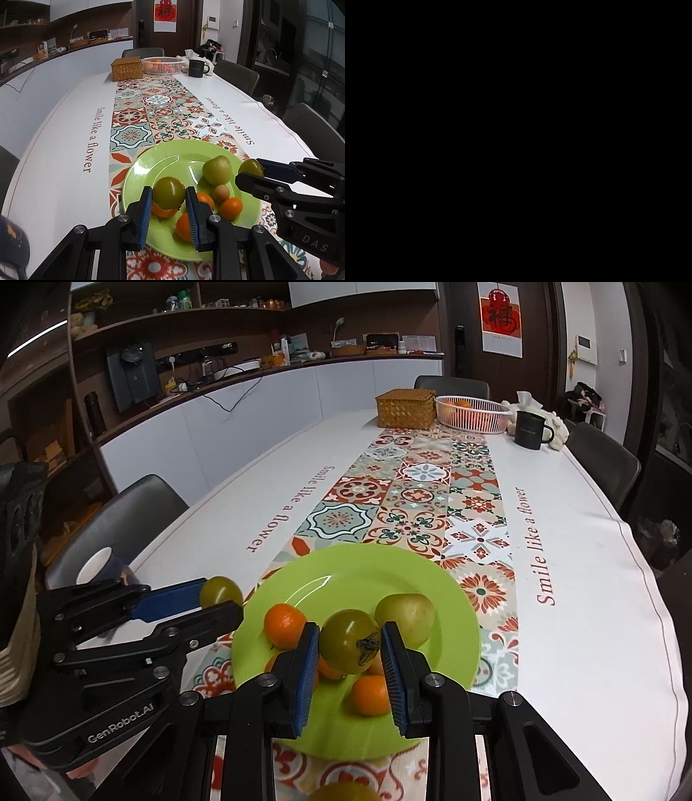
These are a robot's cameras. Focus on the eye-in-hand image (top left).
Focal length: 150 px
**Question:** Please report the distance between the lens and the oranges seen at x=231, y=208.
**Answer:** Around 177 millimeters.

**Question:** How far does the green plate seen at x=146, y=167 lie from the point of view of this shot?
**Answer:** 244 millimeters from the camera.

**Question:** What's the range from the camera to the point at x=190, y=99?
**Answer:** Close to 514 millimeters.

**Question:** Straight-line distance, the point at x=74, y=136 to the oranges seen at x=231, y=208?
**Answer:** Looks like 389 millimeters.

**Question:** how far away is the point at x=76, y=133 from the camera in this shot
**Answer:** The point at x=76, y=133 sits about 342 millimeters away.

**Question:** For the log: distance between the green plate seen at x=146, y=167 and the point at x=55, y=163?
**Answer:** Looks like 223 millimeters.

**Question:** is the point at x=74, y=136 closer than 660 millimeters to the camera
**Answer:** Yes

